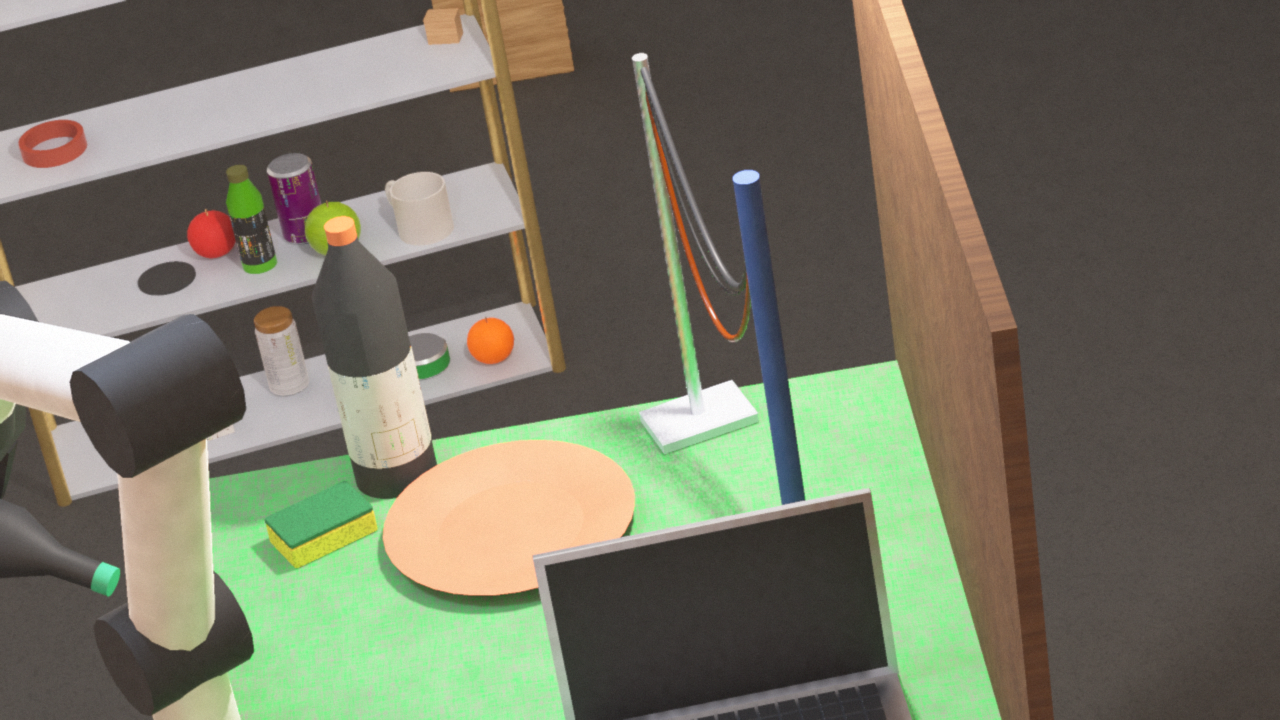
### Of the sponge located at column 321, row 524 and the spot at pixel column 495, row 418, which sits deeper in the scene?
A: the spot at pixel column 495, row 418 B: the sponge located at column 321, row 524
A

### From where this photo was taken, how far away is the plate located at column 504, row 514?
A: 5.4 feet B: 10.6 feet
B

### Which sits further from the lens, the spot at pixel column 49, row 443 or the bottle located at column 371, row 366?
A: the bottle located at column 371, row 366 B: the spot at pixel column 49, row 443
B

### For the spot at pixel column 1048, row 527 and the spot at pixel column 893, row 717, which is farther from the camera?
A: the spot at pixel column 893, row 717 B: the spot at pixel column 1048, row 527
B

